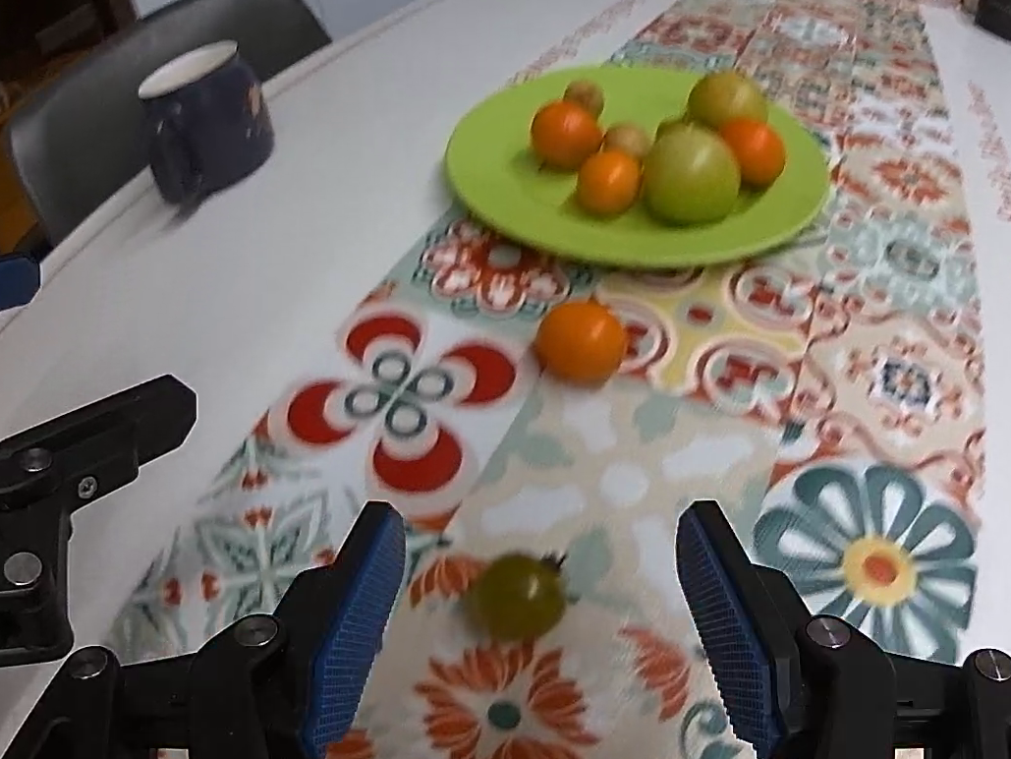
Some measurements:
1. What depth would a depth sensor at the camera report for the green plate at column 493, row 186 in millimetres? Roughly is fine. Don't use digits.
Three hundred eleven millimetres
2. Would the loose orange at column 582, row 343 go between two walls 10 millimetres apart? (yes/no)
No
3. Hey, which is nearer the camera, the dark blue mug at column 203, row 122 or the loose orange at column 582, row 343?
The loose orange
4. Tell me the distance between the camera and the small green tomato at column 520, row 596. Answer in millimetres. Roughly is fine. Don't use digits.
One hundred sixty-three millimetres
